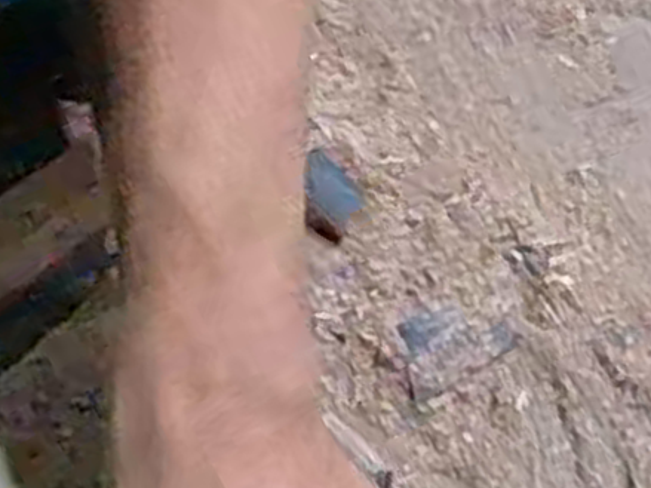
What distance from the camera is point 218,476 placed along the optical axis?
0.907 ft

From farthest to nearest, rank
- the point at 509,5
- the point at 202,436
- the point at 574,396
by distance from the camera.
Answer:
the point at 509,5 > the point at 574,396 > the point at 202,436

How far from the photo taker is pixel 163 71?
28.5 cm

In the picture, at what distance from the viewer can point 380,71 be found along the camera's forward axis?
443 millimetres

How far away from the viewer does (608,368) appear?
1.215 ft

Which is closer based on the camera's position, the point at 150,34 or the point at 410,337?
the point at 150,34

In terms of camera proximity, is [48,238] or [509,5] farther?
[509,5]

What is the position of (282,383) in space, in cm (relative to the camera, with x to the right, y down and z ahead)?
(-1.1, 3.6, 29.3)

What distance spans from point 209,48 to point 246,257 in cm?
5.3

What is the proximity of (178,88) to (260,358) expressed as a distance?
0.071 m

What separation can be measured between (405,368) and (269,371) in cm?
9.4

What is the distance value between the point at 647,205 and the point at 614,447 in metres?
0.097

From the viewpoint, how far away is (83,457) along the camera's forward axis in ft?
1.234

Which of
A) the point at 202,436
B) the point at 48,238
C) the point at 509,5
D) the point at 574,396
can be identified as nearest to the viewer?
the point at 202,436

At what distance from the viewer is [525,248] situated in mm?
396

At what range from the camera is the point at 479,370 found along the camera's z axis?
14.80 inches

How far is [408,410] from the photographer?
372 mm

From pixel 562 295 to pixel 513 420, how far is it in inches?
1.90

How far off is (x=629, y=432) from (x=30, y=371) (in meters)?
0.203

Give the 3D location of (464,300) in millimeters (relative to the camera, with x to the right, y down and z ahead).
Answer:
(48, 20, 389)

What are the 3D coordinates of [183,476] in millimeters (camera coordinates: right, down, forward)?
(-35, 57, 277)

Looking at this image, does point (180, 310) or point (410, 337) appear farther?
point (410, 337)

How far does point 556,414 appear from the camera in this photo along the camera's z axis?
0.367 m
